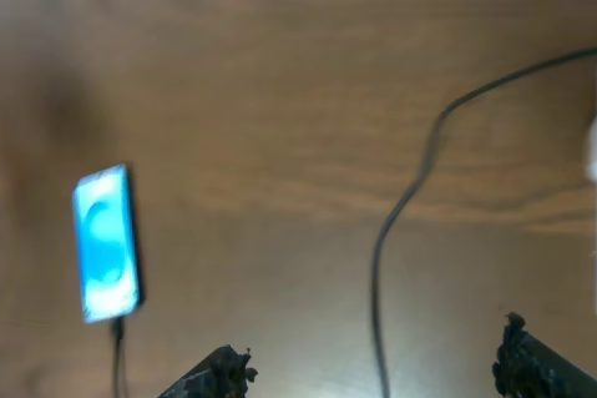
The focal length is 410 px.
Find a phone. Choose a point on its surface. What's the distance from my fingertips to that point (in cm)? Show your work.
Where the fingertips would meet: at (354, 371), depth ≈ 9.5 cm
Phone: at (111, 285), depth ≈ 43.0 cm
Ahead = object depth - fingertip depth = 43.0 - 9.5 = 33.5 cm
Right of the fingertips ≈ -26.1 cm
Down from the fingertips ≈ 3.2 cm
Total distance = √(ahead² + right² + down²) = √(33.5² + (-26.1)² + 3.2²) = 42.6 cm
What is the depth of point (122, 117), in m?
0.462
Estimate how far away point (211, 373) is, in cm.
7.6
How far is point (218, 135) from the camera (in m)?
0.424
